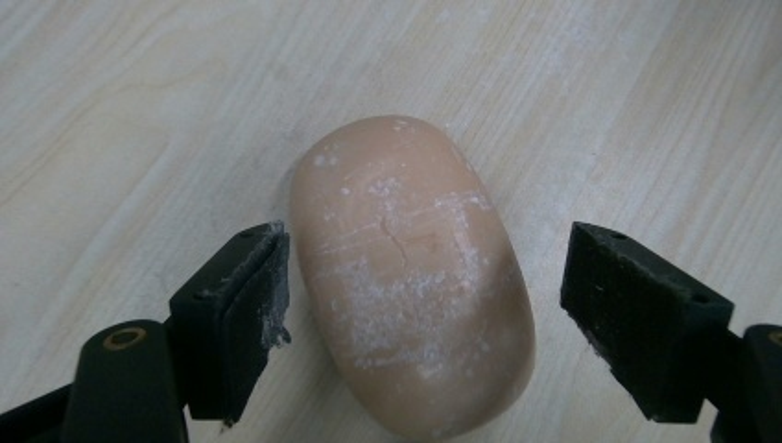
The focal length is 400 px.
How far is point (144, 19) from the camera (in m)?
0.14
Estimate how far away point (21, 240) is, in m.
0.12
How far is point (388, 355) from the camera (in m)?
0.10
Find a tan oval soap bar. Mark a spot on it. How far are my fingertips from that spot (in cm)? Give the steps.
Where the fingertips would meet: at (427, 244), depth ≈ 11.2 cm
Tan oval soap bar: at (414, 281), depth ≈ 10.1 cm
Ahead = object depth − fingertip depth = 10.1 − 11.2 = -1.1 cm
Right of the fingertips ≈ -0.4 cm
Down from the fingertips ≈ 0.9 cm
Total distance = √(ahead² + right² + down²) = √((-1.1)² + (-0.4)² + 0.9²) = 1.5 cm
